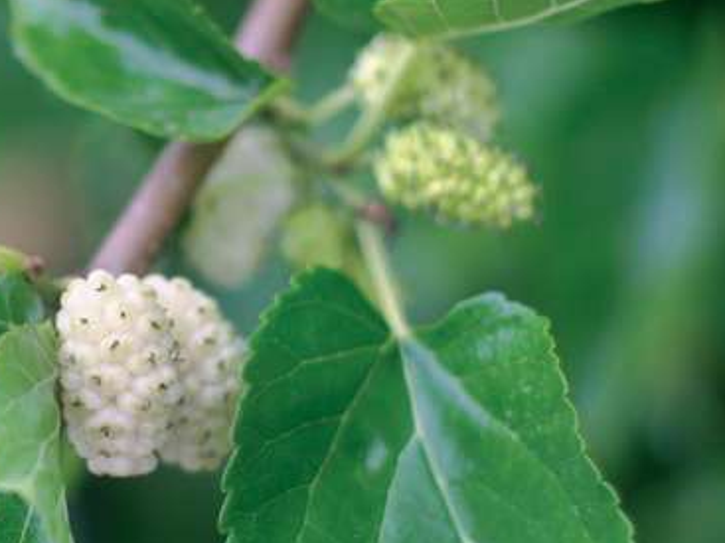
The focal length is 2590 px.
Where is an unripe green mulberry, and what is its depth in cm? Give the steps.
Position in the image: (117, 372)
Opposite edges: (109, 273), (125, 474)
Span in the image = sqrt((125 - 109)^2 + (474 - 273)^2) = 202 px
Physical span ≈ 1.9 cm
Distance = focal length * physical span / span in the image = 2590 * 1.9 / 202 = 24.4 cm
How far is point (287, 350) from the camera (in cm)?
24.7
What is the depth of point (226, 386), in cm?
25.0
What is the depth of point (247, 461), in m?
0.242
